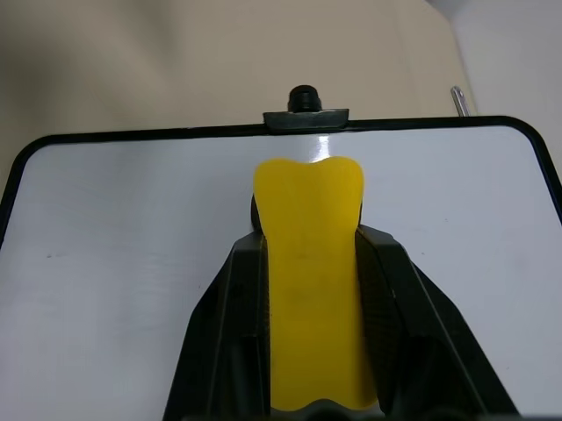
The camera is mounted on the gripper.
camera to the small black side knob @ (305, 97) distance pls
Roughly 121 mm from the viewpoint.
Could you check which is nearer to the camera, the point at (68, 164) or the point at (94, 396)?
The point at (94, 396) is closer to the camera.
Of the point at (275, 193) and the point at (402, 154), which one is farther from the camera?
I think the point at (402, 154).
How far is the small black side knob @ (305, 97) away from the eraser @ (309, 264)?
Roughly 62 mm.
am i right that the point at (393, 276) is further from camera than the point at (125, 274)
No
